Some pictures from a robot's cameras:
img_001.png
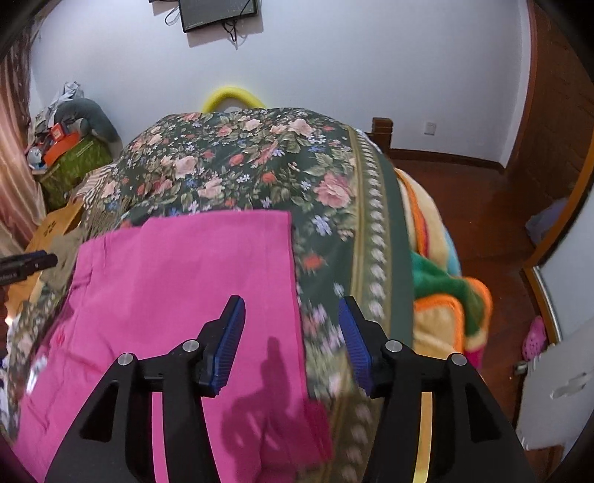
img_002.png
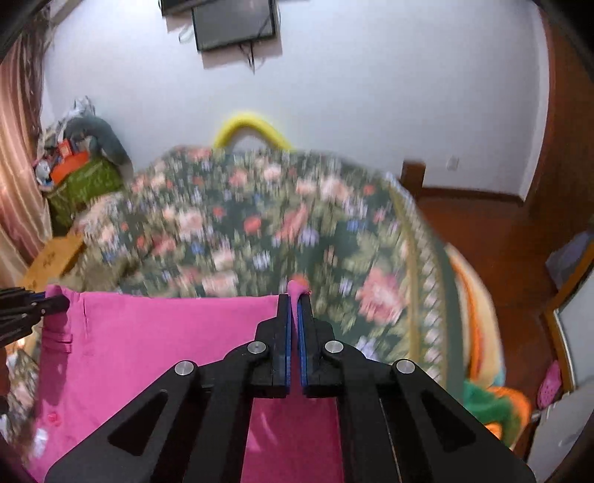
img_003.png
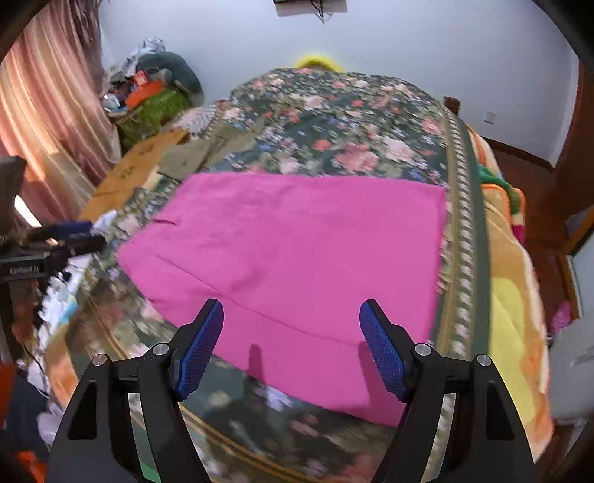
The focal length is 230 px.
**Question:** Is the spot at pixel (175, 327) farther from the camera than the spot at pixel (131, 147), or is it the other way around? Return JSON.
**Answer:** {"estimate": "spot at pixel (131, 147)"}

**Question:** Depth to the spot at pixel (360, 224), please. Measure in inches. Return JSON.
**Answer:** {"estimate_in": 9.6}

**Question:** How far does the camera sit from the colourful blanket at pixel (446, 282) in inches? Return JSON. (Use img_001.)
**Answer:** {"estimate_in": 7.6}

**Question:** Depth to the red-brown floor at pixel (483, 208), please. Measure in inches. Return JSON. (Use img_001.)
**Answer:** {"estimate_in": 41.0}

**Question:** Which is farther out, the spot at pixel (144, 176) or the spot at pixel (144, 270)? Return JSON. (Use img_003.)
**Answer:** {"estimate": "spot at pixel (144, 176)"}

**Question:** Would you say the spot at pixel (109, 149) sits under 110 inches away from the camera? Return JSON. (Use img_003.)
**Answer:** {"estimate": true}

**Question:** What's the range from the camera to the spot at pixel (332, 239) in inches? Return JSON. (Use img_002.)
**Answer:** {"estimate_in": 10.9}

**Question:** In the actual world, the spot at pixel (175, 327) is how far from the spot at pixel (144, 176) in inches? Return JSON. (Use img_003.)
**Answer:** {"estimate_in": 24.3}

